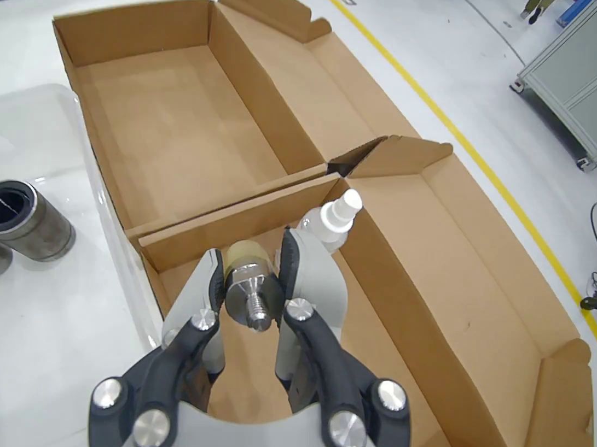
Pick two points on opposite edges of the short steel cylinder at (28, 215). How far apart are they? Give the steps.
Physical size ~ 5.2 cm
Edges: (9, 246), (41, 194)
Size in pixels = sqrt((41 - 9)**2 + (246 - 194)**2) = 61 px
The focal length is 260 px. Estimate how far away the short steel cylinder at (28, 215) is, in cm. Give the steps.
Depth = focal length * physical size / size in pixels = 260 * 5.2 / 61 = 22.2 cm
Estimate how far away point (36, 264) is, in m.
0.260
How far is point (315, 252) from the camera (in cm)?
10.8
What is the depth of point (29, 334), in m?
0.237
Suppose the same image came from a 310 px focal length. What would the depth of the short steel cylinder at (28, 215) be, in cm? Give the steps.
Depth = focal length * physical size / size in pixels = 310 * 5.2 / 61 = 26.4 cm
